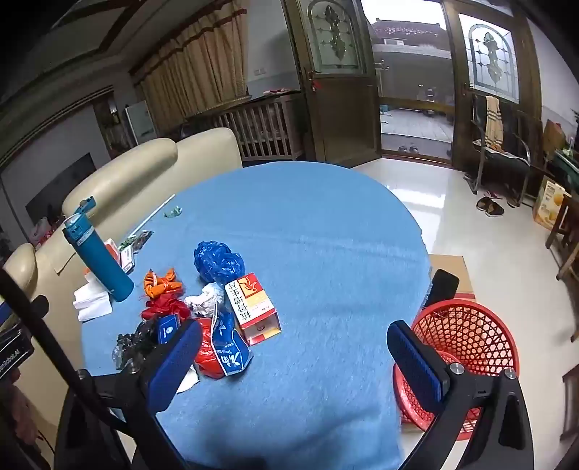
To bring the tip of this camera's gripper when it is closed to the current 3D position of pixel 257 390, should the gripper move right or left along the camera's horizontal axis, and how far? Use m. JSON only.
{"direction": "left", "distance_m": 0.043}

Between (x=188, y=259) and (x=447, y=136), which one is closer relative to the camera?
(x=188, y=259)

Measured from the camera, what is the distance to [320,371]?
22.8cm

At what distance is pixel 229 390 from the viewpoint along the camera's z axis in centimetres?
22.4

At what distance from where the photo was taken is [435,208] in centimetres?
143.7

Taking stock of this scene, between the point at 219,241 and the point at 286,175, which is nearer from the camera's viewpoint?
the point at 219,241

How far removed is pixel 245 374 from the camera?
239 millimetres

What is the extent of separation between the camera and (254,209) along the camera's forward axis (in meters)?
0.53

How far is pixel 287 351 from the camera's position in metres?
0.26

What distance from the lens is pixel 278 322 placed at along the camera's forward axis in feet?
0.87

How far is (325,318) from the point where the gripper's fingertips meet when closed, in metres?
0.17

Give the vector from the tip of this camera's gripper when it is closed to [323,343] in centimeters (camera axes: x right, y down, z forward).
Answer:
(3.6, 7.3, 12.7)

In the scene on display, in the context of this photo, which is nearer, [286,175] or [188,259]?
[188,259]

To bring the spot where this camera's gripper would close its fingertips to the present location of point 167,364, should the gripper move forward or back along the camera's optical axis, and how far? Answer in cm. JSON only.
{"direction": "back", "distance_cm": 6.2}

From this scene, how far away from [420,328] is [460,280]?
278mm

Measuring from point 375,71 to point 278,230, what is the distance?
231.3 cm

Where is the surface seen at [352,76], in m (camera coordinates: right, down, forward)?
(0.549, -1.644, 1.511)

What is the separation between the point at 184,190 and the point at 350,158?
178.8 centimetres

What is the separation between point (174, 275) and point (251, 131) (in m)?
2.16

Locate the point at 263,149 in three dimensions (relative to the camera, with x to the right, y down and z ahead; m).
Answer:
(-0.317, -1.113, 2.154)

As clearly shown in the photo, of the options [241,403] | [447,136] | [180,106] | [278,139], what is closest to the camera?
[241,403]

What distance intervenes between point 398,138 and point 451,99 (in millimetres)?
1352

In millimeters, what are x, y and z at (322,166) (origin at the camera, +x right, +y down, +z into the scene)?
(94, -286, 681)

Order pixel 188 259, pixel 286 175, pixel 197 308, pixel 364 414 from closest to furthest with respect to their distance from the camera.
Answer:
pixel 364 414 < pixel 197 308 < pixel 188 259 < pixel 286 175

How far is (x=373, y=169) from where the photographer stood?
2074 mm

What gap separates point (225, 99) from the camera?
246.5 cm

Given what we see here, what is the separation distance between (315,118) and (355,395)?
1932 millimetres
